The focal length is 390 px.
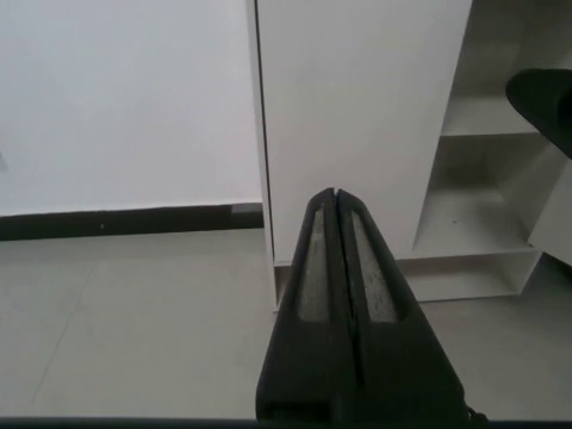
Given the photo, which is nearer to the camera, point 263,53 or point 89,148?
point 263,53

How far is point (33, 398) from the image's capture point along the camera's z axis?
0.608 m

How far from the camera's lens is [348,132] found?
0.486m

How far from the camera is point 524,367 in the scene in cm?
62.7

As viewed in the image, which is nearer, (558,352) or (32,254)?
(558,352)

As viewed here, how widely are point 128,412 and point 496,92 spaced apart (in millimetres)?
765

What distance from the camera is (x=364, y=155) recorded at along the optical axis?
509 mm

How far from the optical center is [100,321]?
27.71 inches

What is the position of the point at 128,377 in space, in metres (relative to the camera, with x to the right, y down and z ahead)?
(-0.251, 0.259, 0.627)

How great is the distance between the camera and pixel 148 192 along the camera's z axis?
2.655 feet

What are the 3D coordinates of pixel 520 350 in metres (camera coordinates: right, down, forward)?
(0.403, 0.235, 0.649)

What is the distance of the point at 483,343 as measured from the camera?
659 mm

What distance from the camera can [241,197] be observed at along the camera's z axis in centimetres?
83.2

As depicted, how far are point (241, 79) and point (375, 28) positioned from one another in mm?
322

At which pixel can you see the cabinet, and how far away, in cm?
(353, 107), 46.6 cm

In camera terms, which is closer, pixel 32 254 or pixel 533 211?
pixel 533 211

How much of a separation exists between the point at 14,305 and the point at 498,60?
3.205ft

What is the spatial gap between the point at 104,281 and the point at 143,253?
91 mm
